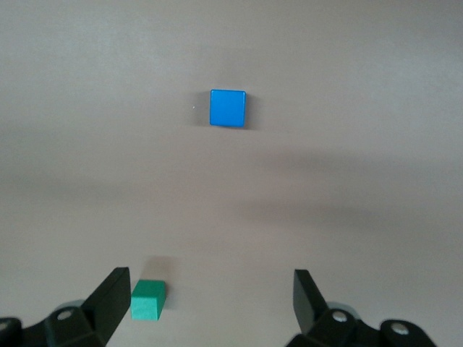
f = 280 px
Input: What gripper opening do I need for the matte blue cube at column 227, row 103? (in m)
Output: Around 0.049 m across.
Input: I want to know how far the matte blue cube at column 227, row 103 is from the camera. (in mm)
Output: Close to 392 mm.
